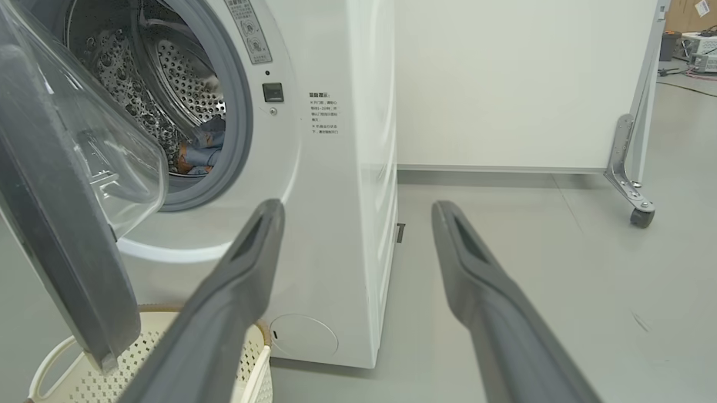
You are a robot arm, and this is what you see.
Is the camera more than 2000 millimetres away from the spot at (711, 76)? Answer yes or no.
Yes
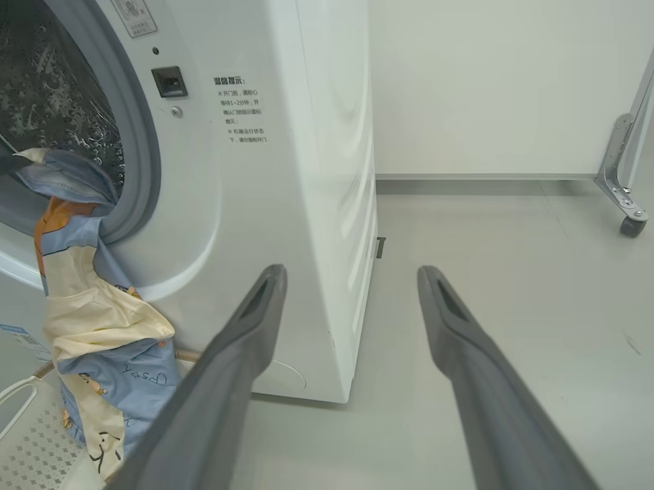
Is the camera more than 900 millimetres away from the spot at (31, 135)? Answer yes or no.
No
